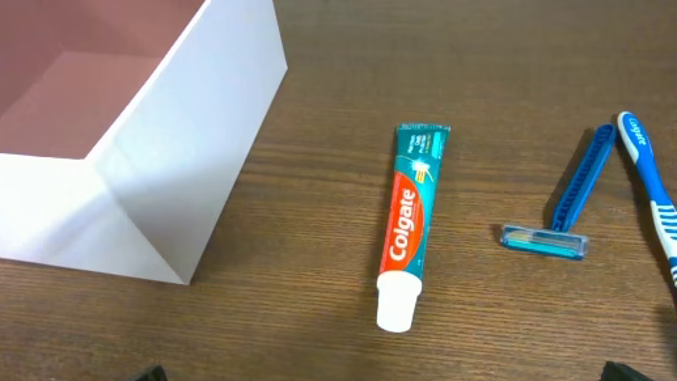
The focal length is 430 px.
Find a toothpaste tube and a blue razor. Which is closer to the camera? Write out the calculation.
Toothpaste tube: pixel (420, 138), depth ≈ 25.9 cm
Blue razor: pixel (551, 241), depth ≈ 22.0 cm
Compare the depths: 22.0 < 25.9
Closer to the camera: blue razor
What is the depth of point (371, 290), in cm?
21.8
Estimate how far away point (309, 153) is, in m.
0.275
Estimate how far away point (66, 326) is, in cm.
21.1
